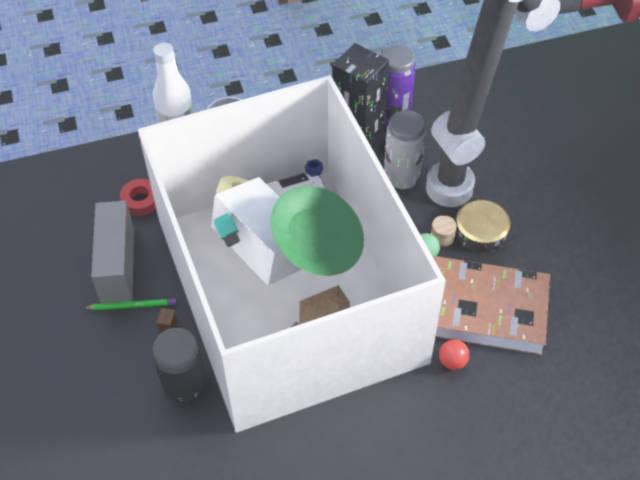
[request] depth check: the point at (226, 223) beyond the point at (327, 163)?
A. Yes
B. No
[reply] B. No
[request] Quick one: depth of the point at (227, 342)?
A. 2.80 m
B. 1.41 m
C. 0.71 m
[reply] B. 1.41 m
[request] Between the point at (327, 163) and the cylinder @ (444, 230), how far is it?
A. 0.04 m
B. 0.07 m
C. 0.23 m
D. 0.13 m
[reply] C. 0.23 m
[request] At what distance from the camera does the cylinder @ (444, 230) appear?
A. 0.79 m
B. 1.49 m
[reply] B. 1.49 m
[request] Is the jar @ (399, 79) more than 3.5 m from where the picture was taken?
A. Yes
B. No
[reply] B. No
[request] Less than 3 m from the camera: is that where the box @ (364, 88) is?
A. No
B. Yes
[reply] B. Yes
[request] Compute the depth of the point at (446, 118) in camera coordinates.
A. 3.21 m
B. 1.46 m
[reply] B. 1.46 m
